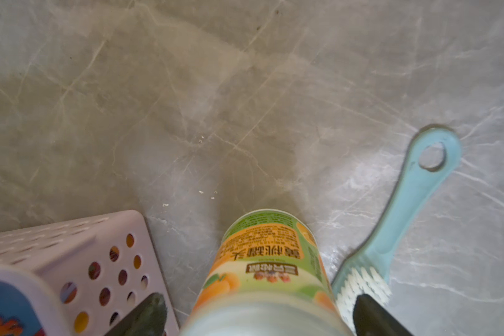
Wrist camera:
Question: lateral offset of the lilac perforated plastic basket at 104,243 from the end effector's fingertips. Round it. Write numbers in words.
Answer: Left by nine centimetres

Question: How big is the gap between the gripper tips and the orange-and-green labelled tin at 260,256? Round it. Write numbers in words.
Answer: Two centimetres

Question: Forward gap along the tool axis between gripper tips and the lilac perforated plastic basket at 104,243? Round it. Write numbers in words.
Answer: Three centimetres

